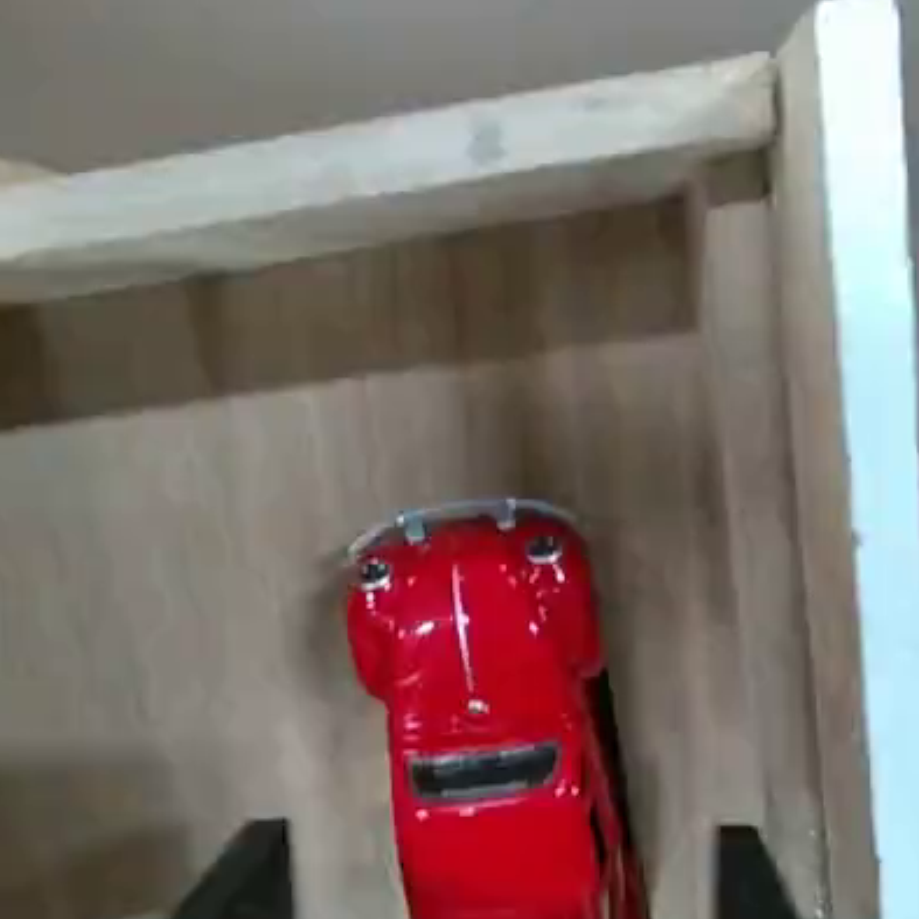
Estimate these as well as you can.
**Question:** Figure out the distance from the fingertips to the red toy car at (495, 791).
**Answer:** 13 millimeters away.

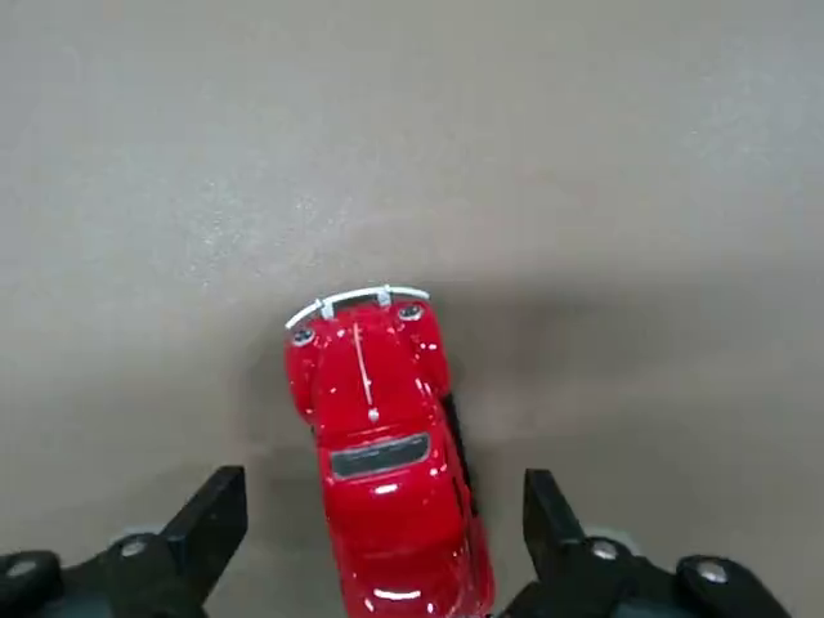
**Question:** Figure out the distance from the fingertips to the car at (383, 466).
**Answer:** 34 millimeters away.

